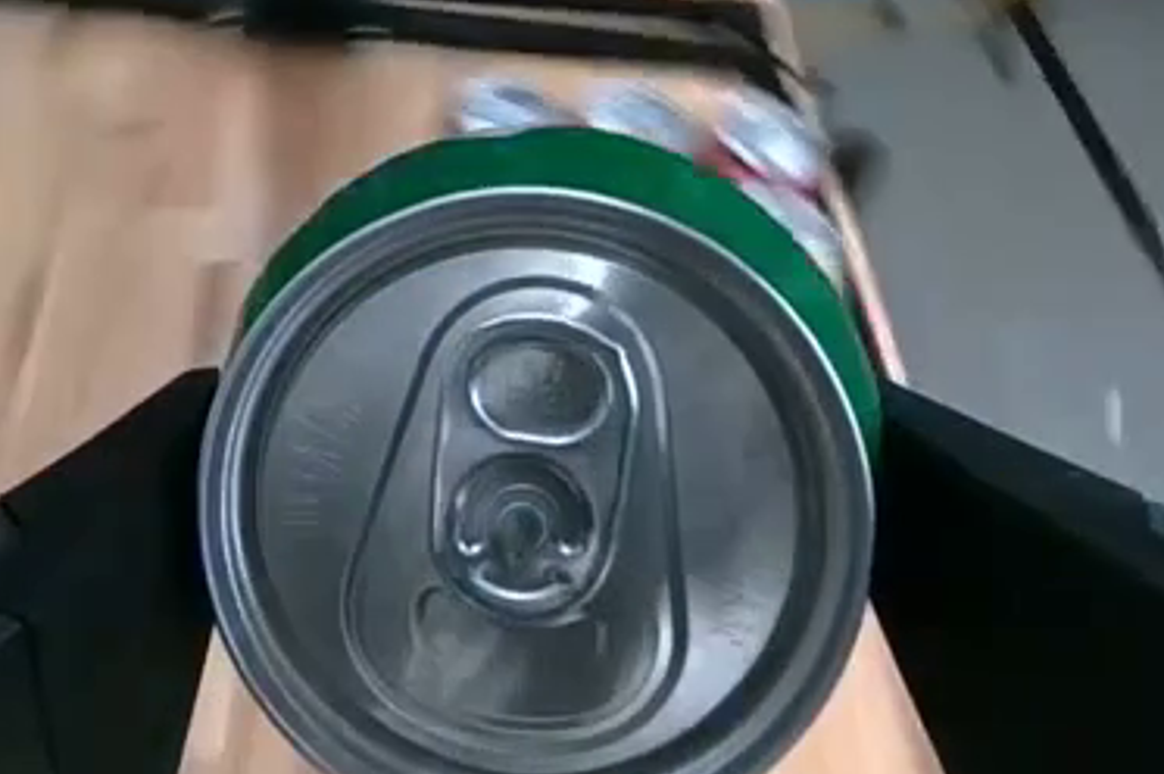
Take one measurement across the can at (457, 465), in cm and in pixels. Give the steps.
Actual size ~ 5.7 cm
Edges: (201, 465), (865, 465)
Apparent size = 865 - 201 = 664 px
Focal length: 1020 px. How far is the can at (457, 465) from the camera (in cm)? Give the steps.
Distance from the camera = focal length * actual size / apparent size = 1020 * 5.7 / 664 = 8.8 cm
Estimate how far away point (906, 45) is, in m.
2.284
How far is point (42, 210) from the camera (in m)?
0.633
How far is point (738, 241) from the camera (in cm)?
8.4
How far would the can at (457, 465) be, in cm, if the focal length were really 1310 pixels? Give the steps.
Distance from the camera = focal length * actual size / apparent size = 1310 * 5.7 / 664 = 11.2 cm
